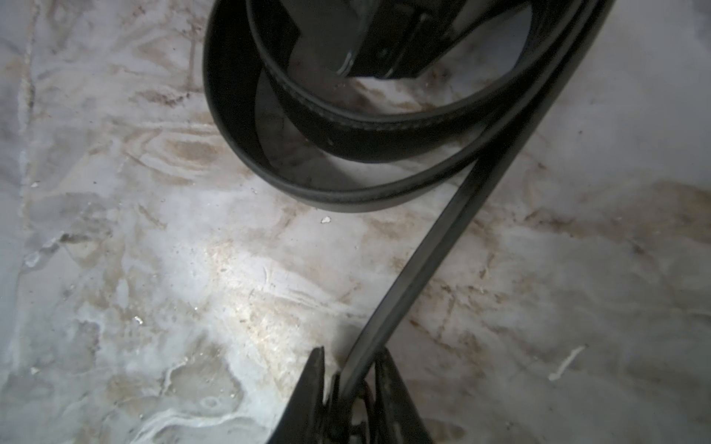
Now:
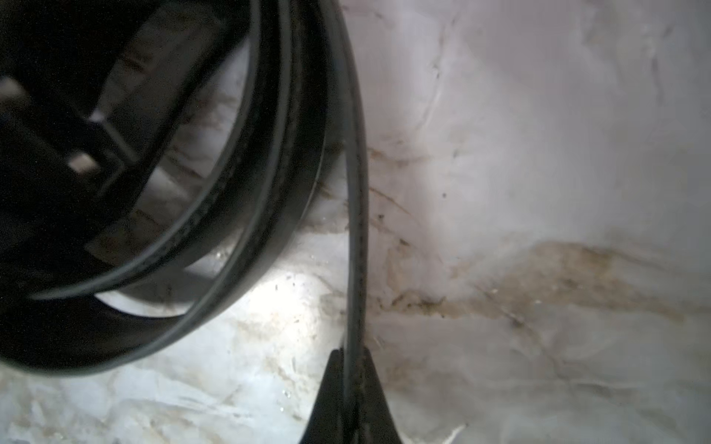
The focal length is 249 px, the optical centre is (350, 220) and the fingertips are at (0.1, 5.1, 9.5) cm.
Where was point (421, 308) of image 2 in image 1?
[551, 226]
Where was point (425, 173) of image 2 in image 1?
[565, 113]
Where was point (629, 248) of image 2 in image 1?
out of view
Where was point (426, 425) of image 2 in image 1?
[546, 343]
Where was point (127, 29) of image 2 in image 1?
out of view
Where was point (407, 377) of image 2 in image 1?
[532, 291]
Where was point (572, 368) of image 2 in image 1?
[688, 297]
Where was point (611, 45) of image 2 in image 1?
out of view
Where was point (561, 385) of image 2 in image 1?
[677, 313]
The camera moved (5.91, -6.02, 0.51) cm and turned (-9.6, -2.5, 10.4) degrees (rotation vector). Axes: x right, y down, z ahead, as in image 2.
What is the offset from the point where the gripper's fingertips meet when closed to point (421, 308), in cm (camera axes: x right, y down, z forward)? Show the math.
Same point in image 1: (551, 226)
Lens distortion: small
Corrected for the turn = (551, 226) rotated by (9.6, 2.5, -10.4) degrees = (568, 144)
Disparity in y = 144 - 308 = -164 px
Pixels from centre = 144 - 220 = -76 px
Depth = (focal length · move down - pixels from centre · move ahead) / disparity = (249 · (-6.02) - (-76) · 0.51) / (-164) = (-1498.98 - (-38.76)) / (-164) = -1460.22 / (-164) = 8.9 cm
Right of the camera ≈ 2.5 cm
Down from the camera ≈ 2.9 cm
From the fingertips = (right, down, depth) - fingertips = (2.5, 2.9, 8.9) - (0.1, 5.1, 9.5) = (2.4, -2.2, -0.6) cm
Would the fingertips close on that exact spot? no
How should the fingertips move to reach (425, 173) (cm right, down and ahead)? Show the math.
Same point in image 1: (565, 113)
Lens distortion: small
Corrected for the turn = (565, 113) rotated by (9.6, 2.5, -10.4) degrees = (580, 8)
Disparity in y = 8 - 173 = -165 px
Pixels from centre = 8 - 220 = -212 px
Depth = (focal length · move down - pixels from centre · move ahead) / disparity = (249 · (-6.02) - (-212) · 0.51) / (-165) = (-1498.98 - (-108.12)) / (-165) = -1390.86 / (-165) = 8.4 cm
Right of the camera = (x - centre x) · depth / focal length = (425 - 350) · 8.4 / 249 = 2.5 cm
Down from the camera = (y - centre y) · depth / focal length = (173 - 220) · 8.4 / 249 = -1.6 cm
From the fingertips = (right, down, depth) - fingertips = (2.5, -1.6, 8.4) - (0.1, 5.1, 9.5) = (2.4, -6.7, -1.1) cm
Would the fingertips close on that exact spot? no
